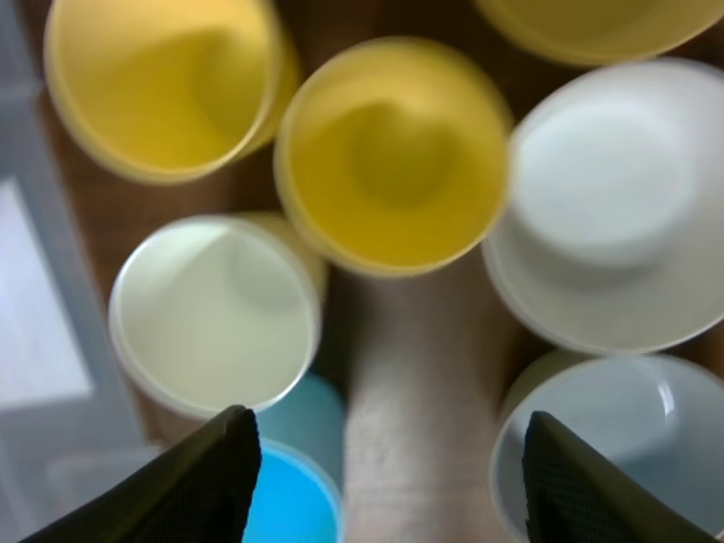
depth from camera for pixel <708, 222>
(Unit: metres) It's about 0.214 m away.
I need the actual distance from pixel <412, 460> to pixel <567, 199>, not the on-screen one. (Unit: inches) Estimated: 6.6 in.
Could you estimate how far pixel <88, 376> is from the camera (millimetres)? Its depth is about 287 mm.
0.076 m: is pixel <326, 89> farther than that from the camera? Yes.
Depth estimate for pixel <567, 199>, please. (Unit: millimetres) That's 236 mm.
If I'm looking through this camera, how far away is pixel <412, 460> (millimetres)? 282 mm, roughly.
